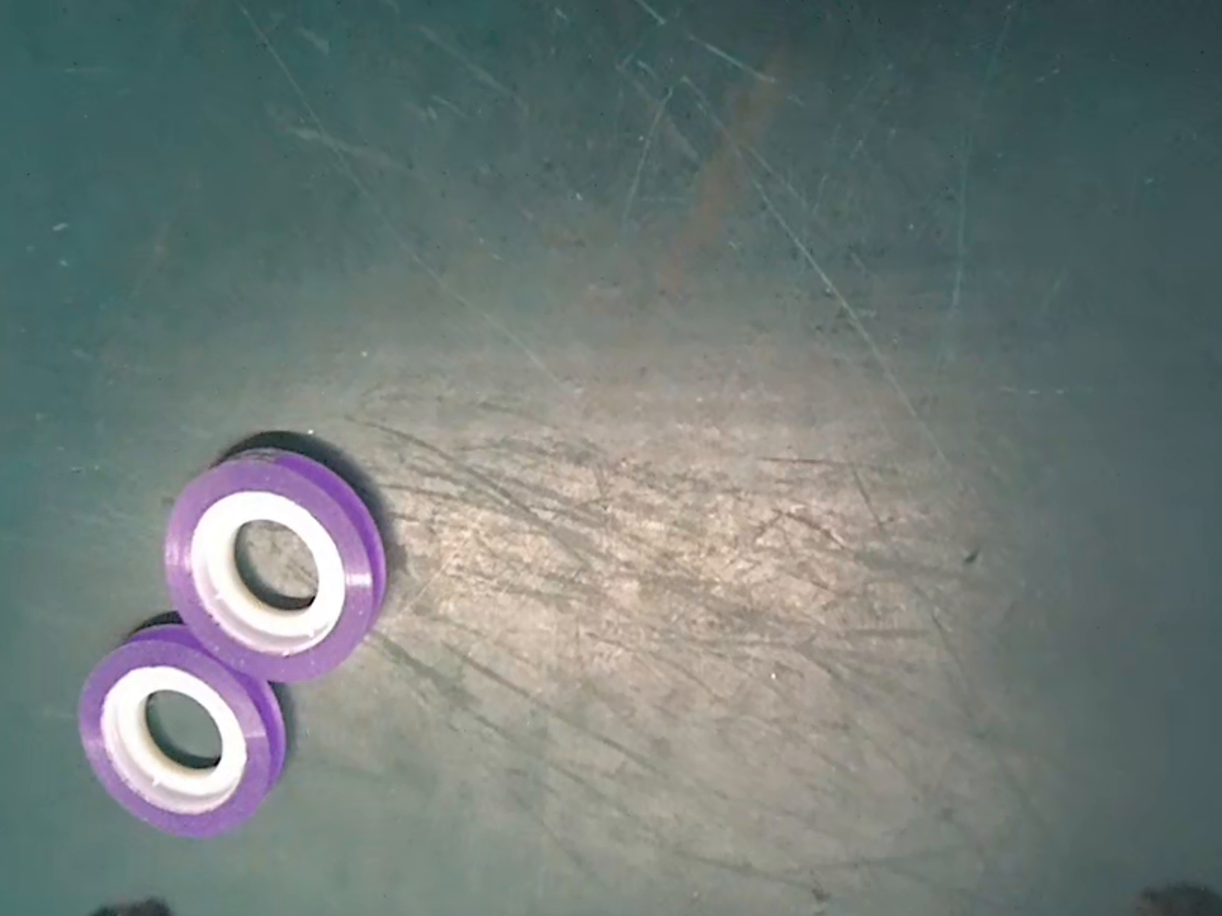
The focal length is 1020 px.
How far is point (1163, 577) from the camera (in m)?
0.218
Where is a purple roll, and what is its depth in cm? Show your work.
Pixel: (279, 488)
Edges: (184, 492), (365, 635)
Size in pixels = sqrt((365 - 184)^2 + (635 - 492)^2) = 231 px
True size: about 5.3 cm
Depth = focal length * true size / size in pixels = 1020 * 5.3 / 231 = 23.4 cm
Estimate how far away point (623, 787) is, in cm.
25.1
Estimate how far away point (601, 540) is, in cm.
23.6
